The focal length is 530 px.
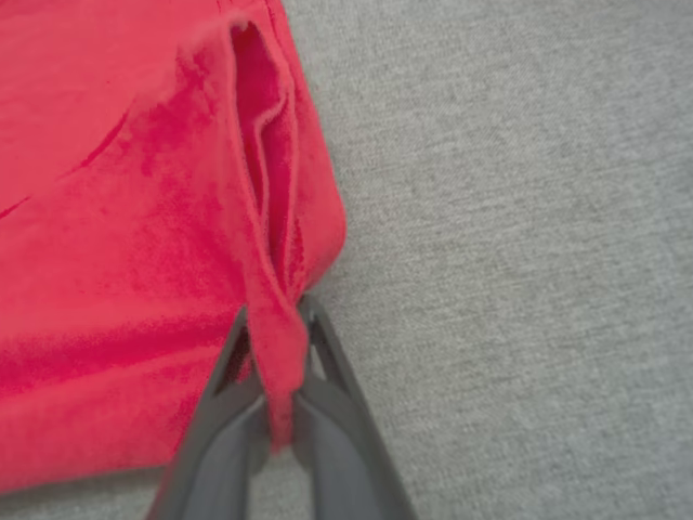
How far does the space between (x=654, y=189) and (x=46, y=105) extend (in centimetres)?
18.5

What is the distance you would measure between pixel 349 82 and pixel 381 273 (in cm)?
7.0

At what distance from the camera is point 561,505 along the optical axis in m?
0.114

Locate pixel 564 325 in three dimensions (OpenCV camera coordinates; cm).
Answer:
(4.9, 1.5, 13.1)

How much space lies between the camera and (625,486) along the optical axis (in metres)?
0.115

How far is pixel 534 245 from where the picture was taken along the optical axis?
14.1 centimetres

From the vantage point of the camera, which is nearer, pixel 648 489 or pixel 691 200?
pixel 648 489

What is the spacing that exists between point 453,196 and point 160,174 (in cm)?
7.8

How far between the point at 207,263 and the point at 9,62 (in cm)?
13.6

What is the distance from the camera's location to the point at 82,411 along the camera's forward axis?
0.371 feet

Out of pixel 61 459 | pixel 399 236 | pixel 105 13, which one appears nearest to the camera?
pixel 61 459

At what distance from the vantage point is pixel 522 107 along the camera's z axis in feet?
0.539

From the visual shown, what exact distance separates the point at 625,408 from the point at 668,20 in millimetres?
128

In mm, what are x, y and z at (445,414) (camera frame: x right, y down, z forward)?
(22, 34, 122)

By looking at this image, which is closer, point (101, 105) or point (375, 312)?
point (375, 312)

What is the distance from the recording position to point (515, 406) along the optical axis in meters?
0.123

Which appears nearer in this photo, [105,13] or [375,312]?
[375,312]

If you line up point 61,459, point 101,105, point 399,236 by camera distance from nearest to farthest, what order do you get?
point 61,459
point 399,236
point 101,105

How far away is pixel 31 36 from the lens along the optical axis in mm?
196

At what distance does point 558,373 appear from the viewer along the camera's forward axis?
126 mm

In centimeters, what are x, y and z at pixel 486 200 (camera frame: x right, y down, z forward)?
(3.6, -1.5, 14.9)

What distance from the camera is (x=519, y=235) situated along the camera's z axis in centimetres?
14.3

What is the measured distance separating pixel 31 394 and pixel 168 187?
6.0cm
